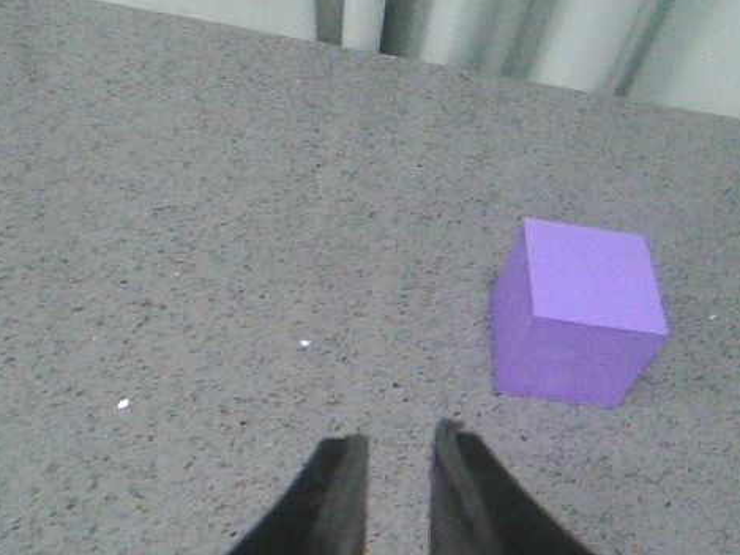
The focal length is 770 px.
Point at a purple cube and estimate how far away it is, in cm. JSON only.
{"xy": [578, 312], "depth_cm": 33.5}
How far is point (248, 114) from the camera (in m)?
0.48
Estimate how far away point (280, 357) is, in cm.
36.6
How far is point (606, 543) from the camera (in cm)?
33.3
